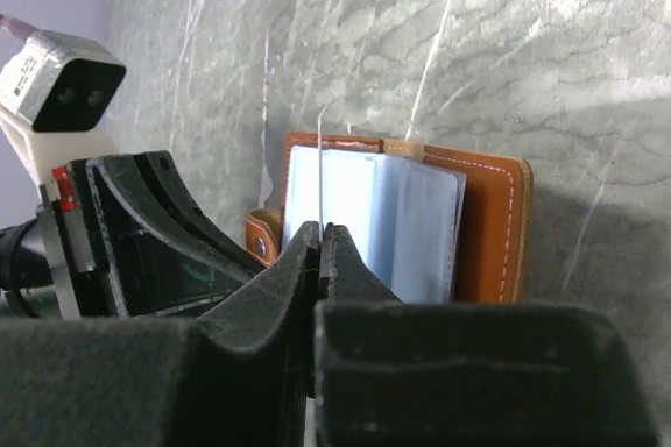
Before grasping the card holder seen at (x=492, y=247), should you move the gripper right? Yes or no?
yes

